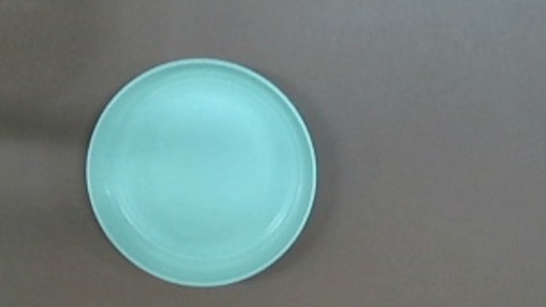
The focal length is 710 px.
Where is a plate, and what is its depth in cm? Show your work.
Pixel: (203, 150)
Opposite edges: (86, 172), (315, 172)
Span in the image = 315 − 86 = 229 px
Physical span ≈ 19.8 cm
Distance = focal length × physical span ÷ span in the image = 710 × 19.8 ÷ 229 = 61.4 cm
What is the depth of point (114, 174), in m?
0.619
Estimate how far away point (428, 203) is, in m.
0.631
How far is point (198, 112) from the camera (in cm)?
61.6
